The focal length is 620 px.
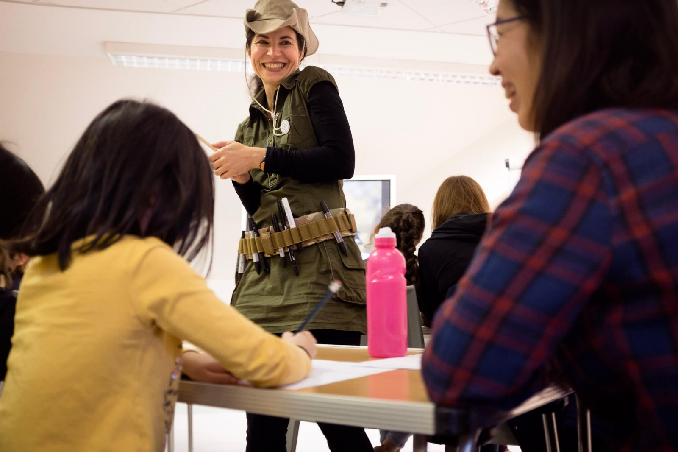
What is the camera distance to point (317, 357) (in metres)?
1.08

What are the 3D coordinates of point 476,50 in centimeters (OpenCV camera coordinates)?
(95, -121, 427)

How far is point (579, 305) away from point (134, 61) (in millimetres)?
4175

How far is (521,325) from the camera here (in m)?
0.57

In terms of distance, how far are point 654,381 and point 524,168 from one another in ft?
0.75

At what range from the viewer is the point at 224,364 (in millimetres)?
749

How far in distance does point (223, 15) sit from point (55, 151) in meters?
1.79

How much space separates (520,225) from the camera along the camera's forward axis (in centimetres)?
58

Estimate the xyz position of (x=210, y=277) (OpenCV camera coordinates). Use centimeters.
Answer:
(-95, 38, 459)

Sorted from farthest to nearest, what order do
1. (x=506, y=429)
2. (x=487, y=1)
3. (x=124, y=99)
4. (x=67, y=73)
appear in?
(x=67, y=73), (x=487, y=1), (x=506, y=429), (x=124, y=99)

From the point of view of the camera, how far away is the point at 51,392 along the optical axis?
0.73 metres

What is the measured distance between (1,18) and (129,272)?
3.66 meters

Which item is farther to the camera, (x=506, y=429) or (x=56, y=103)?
(x=56, y=103)

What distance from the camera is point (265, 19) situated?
5.28ft

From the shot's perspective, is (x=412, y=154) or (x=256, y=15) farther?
(x=412, y=154)

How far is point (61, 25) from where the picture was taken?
376 centimetres

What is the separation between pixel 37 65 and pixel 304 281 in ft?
12.4

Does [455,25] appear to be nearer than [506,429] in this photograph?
No

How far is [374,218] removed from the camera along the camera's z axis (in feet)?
15.0

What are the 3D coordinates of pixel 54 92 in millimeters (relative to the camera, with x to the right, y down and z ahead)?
(-2035, -956, 4434)

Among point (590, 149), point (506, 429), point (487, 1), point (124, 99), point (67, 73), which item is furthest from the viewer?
point (67, 73)

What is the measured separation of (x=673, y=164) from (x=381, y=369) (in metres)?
0.52

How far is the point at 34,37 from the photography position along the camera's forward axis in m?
3.97
